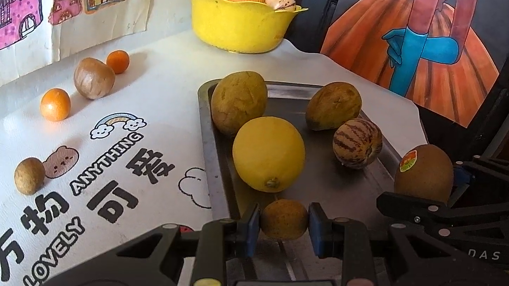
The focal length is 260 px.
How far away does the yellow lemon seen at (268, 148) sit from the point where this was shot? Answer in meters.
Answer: Along the camera's viewing axis, the yellow lemon seen at (268, 148) is 0.182 m out.
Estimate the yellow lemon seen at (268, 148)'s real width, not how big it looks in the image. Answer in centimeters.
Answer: The yellow lemon seen at (268, 148) measures 5.3 cm across.
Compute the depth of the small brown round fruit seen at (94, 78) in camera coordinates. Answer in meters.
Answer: The depth of the small brown round fruit seen at (94, 78) is 0.211 m.
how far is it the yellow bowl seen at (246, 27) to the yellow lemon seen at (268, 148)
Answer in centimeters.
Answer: The distance of the yellow bowl seen at (246, 27) from the yellow lemon seen at (268, 148) is about 27.1 cm.
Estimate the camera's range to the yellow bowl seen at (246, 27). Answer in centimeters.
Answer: Looking through the camera, the yellow bowl seen at (246, 27) is about 37.4 cm away.
